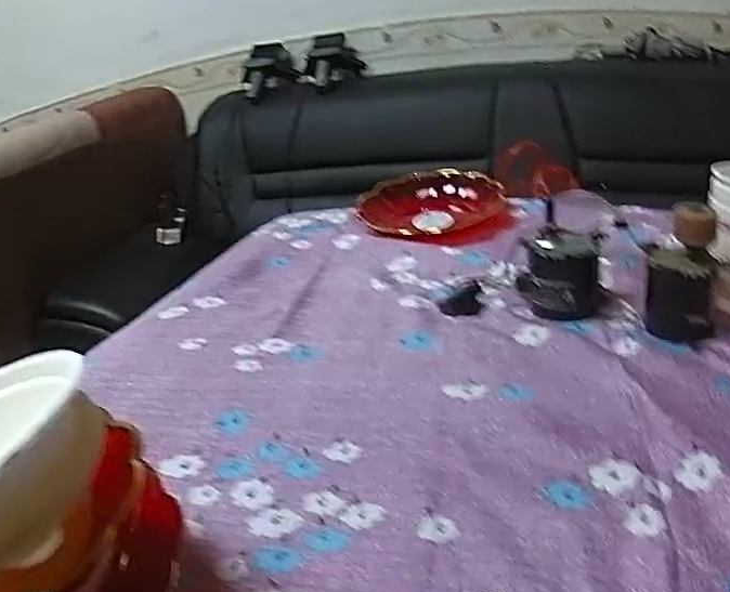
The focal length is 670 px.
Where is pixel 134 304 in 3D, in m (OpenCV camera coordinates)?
(-0.504, 0.010, 1.408)

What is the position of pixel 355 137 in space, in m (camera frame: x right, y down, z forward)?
(-0.015, -0.392, 1.615)

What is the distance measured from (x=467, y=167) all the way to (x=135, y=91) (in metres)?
1.022

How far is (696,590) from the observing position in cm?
24.7

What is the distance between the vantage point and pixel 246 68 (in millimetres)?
1768

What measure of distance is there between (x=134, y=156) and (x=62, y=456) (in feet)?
5.541

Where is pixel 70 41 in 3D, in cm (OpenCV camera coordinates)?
(-95.5, -92.0, 201.4)

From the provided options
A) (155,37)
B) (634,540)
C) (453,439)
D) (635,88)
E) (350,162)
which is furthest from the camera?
(155,37)

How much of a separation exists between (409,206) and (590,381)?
0.415m

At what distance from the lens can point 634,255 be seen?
48.2 centimetres

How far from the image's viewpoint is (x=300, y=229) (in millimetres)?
772

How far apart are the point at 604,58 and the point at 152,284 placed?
4.077ft

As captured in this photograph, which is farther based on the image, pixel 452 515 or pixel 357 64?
pixel 357 64

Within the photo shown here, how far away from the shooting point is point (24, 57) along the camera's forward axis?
2.082 meters

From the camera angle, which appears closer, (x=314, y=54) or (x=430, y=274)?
(x=430, y=274)

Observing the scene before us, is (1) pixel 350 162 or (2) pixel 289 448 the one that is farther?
(1) pixel 350 162

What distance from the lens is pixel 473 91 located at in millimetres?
1551

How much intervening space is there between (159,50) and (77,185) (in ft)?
2.161

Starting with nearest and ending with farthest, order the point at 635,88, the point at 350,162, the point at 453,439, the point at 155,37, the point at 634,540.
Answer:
1. the point at 634,540
2. the point at 453,439
3. the point at 635,88
4. the point at 350,162
5. the point at 155,37

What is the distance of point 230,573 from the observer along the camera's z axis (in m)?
0.293

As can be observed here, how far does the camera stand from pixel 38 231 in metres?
1.431

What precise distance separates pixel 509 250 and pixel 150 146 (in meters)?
1.447

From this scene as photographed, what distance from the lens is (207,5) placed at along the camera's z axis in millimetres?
1854
